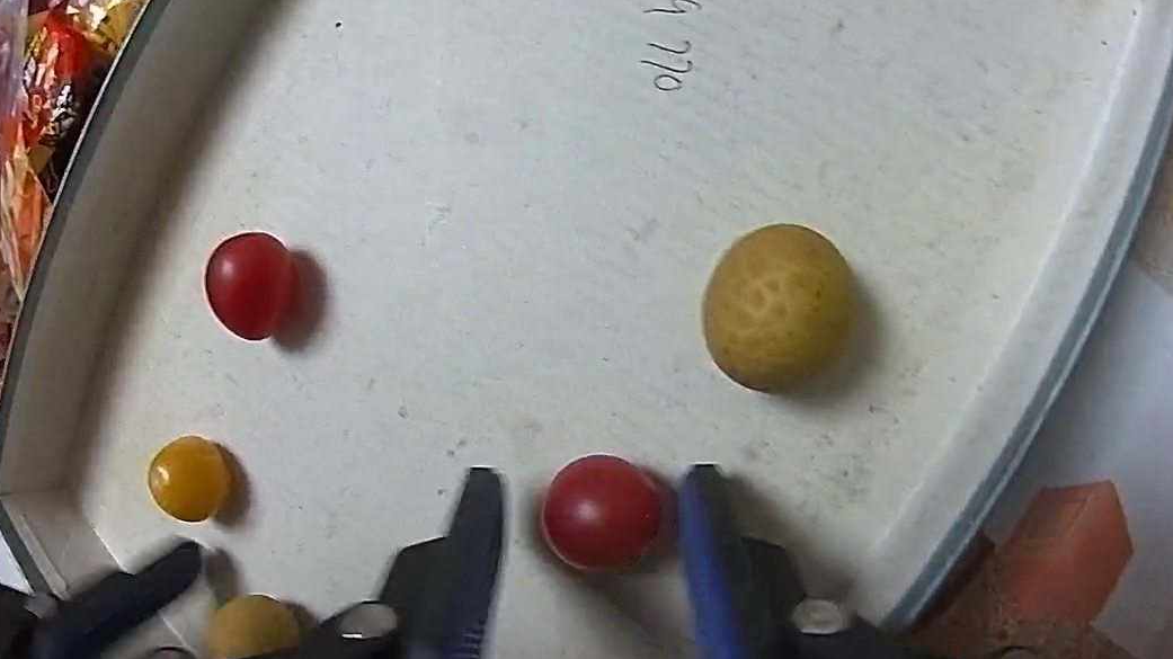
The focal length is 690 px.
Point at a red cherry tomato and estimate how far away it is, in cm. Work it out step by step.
Pixel: (598, 511)
Opposite edges: (547, 485), (655, 547)
Span in the image = √((655 − 547)² + (547 − 485)²) = 125 px
Actual span ≈ 2.2 cm
Distance = focal length × actual span ÷ span in the image = 690 × 2.2 ÷ 125 = 12.1 cm
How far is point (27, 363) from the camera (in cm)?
15.3
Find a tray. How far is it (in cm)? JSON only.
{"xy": [1157, 133], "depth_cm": 8.3}
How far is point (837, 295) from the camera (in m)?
0.10
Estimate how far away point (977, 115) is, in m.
0.12
